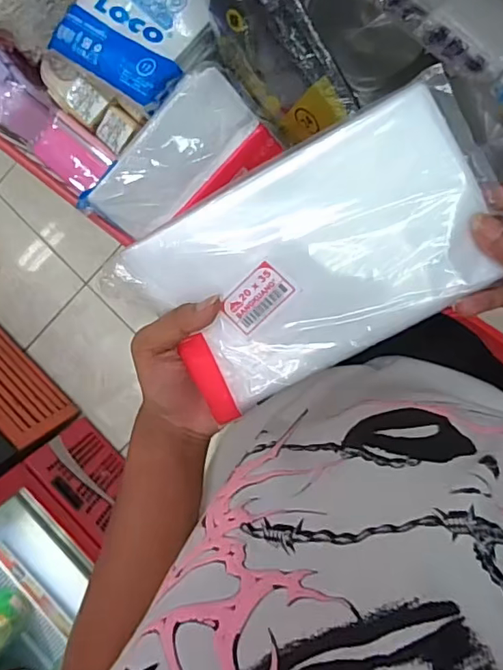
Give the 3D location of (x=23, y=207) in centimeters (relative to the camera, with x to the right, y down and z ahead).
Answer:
(-65.3, -36.5, 139.8)

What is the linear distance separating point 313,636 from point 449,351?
11.50 inches

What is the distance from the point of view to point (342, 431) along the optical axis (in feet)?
1.245

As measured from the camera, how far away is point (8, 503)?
1074 millimetres

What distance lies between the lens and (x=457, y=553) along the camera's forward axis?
274 millimetres

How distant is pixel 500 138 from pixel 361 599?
1130mm

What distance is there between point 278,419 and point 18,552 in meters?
0.907

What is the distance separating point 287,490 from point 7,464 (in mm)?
932

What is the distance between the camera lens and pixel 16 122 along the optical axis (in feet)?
2.243

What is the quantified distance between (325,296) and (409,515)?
0.130m

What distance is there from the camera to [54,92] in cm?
69.5

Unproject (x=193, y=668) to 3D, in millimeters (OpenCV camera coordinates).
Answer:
(-26, 139, 241)

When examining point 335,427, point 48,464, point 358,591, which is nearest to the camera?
point 358,591

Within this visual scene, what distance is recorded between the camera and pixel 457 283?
1.077 ft

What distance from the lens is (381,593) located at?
25.6cm

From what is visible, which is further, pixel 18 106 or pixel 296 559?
pixel 18 106

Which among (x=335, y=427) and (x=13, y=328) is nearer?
(x=335, y=427)

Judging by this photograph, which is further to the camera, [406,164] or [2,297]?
[2,297]

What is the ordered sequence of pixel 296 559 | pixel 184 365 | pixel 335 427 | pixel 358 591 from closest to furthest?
pixel 358 591, pixel 296 559, pixel 184 365, pixel 335 427

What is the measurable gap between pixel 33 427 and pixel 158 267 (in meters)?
1.013

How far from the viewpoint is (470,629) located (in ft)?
0.809

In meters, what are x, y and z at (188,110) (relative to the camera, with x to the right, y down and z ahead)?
(-0.074, -0.265, 0.575)

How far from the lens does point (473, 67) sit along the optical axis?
30.64 inches
